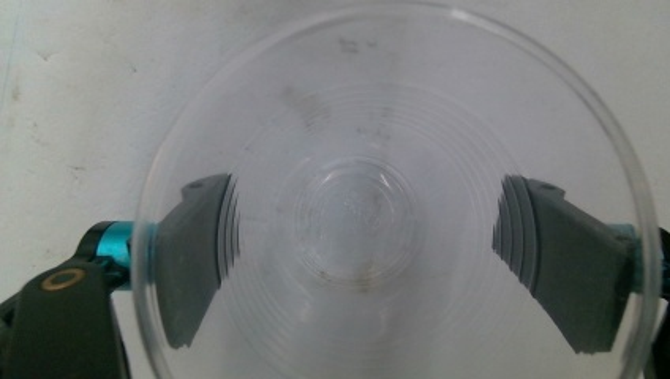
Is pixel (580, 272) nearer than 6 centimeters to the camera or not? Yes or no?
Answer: No
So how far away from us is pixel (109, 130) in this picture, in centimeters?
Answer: 14.0 centimeters
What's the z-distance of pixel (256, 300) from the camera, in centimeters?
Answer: 13.6 centimeters
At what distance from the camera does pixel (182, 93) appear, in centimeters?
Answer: 14.1 centimeters
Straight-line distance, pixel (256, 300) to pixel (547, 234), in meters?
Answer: 0.104 meters
